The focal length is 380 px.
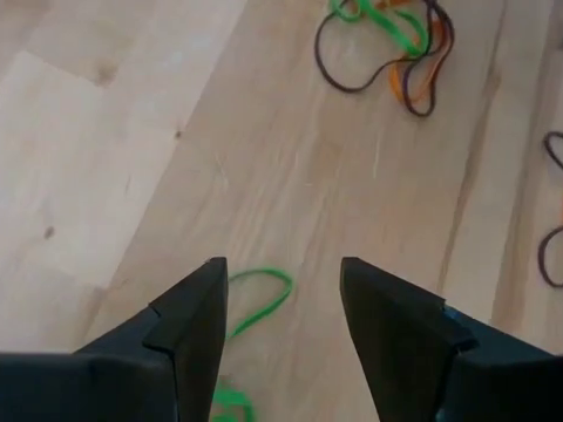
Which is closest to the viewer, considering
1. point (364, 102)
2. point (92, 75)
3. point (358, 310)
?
point (358, 310)

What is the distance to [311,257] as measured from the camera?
8.95 inches

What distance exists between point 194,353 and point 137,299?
13.6cm

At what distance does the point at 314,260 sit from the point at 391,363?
0.147m

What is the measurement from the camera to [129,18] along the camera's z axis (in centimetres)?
21.3

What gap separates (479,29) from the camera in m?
0.314

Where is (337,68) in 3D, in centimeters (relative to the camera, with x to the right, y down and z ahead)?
(3.7, -9.5, 25.8)

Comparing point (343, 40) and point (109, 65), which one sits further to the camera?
point (343, 40)

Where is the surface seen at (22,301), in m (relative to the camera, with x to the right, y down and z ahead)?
(-0.123, 0.043, 0.170)

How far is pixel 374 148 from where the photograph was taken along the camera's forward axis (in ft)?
0.845

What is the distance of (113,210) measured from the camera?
0.192 m

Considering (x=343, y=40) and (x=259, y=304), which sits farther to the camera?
(x=343, y=40)

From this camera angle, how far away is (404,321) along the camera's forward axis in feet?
0.246

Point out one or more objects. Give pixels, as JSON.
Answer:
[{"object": "green band", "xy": [257, 292]}]

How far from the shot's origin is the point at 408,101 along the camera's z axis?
0.885ft

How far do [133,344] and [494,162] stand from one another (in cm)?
30.2

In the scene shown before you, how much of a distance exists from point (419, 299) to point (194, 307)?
0.151 feet

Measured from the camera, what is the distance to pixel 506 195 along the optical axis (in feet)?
0.956
